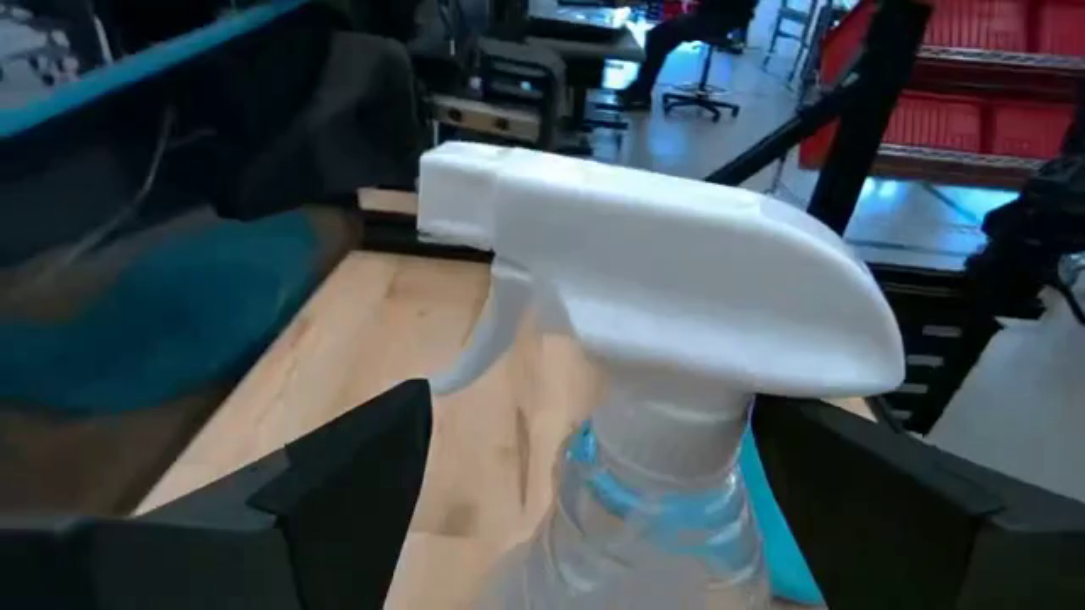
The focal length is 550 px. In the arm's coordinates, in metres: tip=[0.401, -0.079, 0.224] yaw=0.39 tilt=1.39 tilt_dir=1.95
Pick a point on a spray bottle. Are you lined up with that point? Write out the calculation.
Spray bottle: at (714, 297)
Going straight down, the gripper lands at: (598, 406)
Gap right in the picture ≈ 0.014 m
Gap up in the picture ≈ -0.008 m (as if seen from straight overhead; perspective puts the point's pixel above the landing spot)
Picture right, in the arm's axes = (cos(yaw), sin(yaw)) = (cos(0.39), sin(0.39)) = (0.925, 0.380)
Picture up, in the arm's axes = (-sin(yaw), cos(yaw)) = (-0.380, 0.925)
Move = gap right × picture right + gap up × picture up = 0.014 × (0.925, 0.380) + (-0.008) × (-0.380, 0.925) = (0.016, -0.002) m
Target = tip + move = (0.401, -0.079) + (0.016, -0.002) = (0.417, -0.081) m
Distance to move = √(0.016² + (-0.002)²) = 0.016 m
Lined up (within 0.02 m)? 0.016 < 0.02, so yes
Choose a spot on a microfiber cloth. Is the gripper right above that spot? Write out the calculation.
Microfiber cloth: at (792, 583)
Going straight down, the gripper lands at: (598, 406)
Gap right in the picture ≈ 0.155 m
Gap up in the picture ≈ 0.115 m (as if seen from straight overhead; perspective puts the point's pixel below the landing spot)
Picture right, in the arm's axes = (cos(yaw), sin(yaw)) = (cos(0.39), sin(0.39)) = (0.925, 0.380)
Picture up, in the arm's axes = (-sin(yaw), cos(yaw)) = (-0.380, 0.925)
Move = gap right × picture right + gap up × picture up = 0.155 × (0.925, 0.380) + 0.115 × (-0.380, 0.925) = (0.100, 0.165) m
Target = tip + move = (0.401, -0.079) + (0.100, 0.165) = (0.501, 0.086) m
Distance to move = √(0.100² + 0.165²) = 0.193 m
Lined up (within 0.02 m)? 0.193 ≥ 0.02, so no
